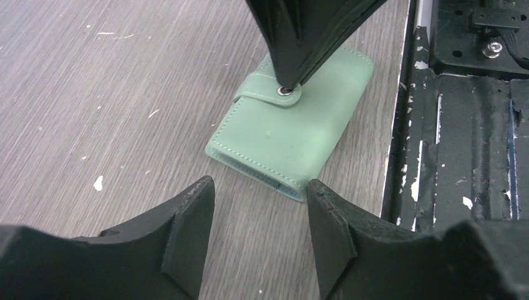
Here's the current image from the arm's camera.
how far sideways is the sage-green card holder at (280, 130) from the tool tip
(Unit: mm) 12 millimetres right.
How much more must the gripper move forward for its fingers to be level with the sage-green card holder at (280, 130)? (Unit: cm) Roughly 3.3 centimetres.
